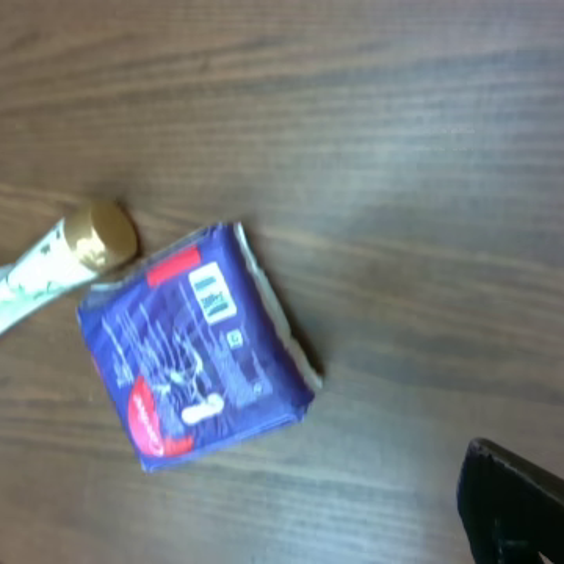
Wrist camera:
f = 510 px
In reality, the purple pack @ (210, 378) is 127 millimetres wide.
